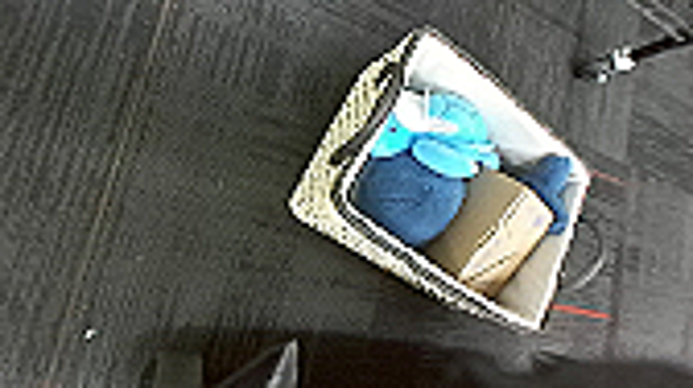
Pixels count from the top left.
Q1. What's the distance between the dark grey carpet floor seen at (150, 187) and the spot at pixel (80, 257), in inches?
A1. 4.8 inches.

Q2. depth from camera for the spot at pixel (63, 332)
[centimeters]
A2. 45.8 centimeters.

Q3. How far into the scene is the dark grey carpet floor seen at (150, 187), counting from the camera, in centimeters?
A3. 50.3 centimeters.

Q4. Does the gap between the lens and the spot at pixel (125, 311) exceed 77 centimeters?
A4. No.

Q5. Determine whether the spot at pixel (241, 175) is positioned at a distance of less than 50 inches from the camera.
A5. Yes.

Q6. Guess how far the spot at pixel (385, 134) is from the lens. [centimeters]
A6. 51.0 centimeters.

